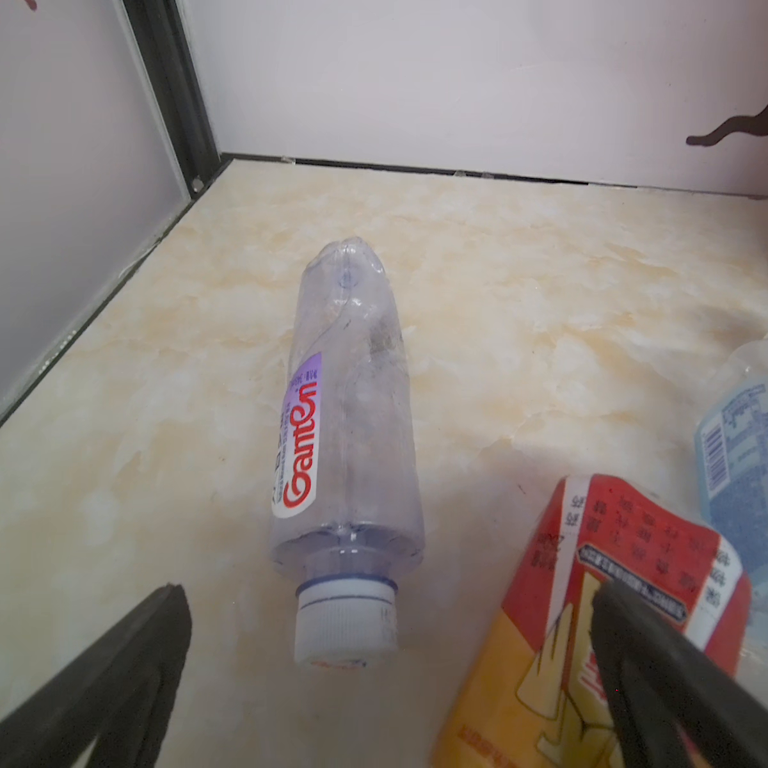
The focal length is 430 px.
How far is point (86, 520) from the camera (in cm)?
18.6
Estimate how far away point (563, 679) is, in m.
0.103
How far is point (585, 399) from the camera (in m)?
0.226
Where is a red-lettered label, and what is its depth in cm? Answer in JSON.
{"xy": [300, 442], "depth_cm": 15.5}
